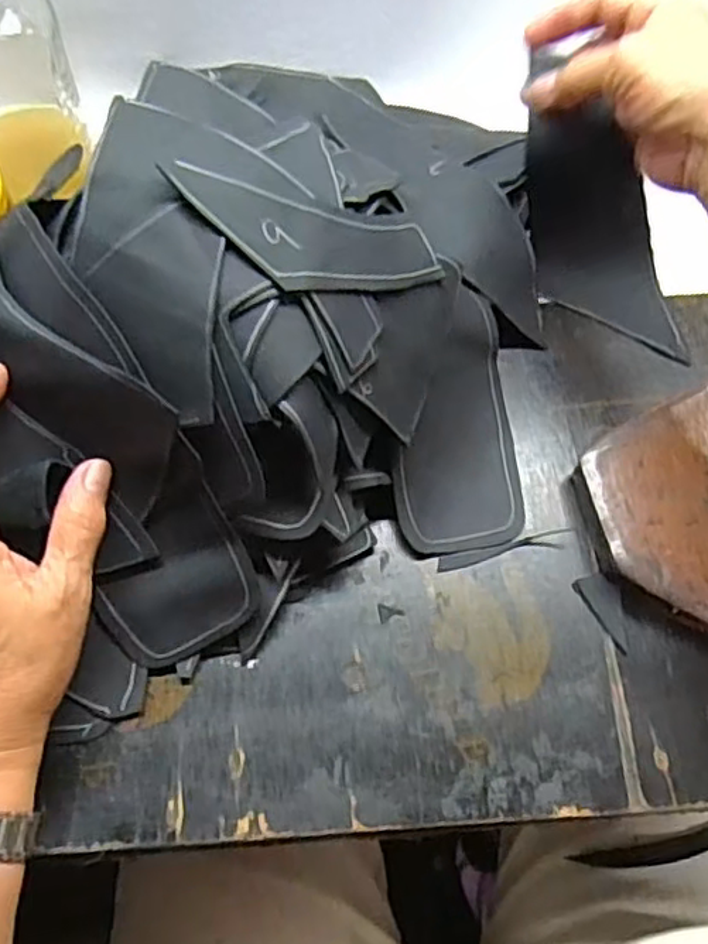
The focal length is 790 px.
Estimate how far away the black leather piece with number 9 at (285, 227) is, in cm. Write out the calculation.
Edge pixels: (178, 193), (442, 265)
True size ≈ 11.9 cm
Size in the image = √((442 - 178)² + (265 - 193)²) = 274 px
Distance = focal length · true size / size in the image = 790 · 11.9 / 274 = 34.3 cm
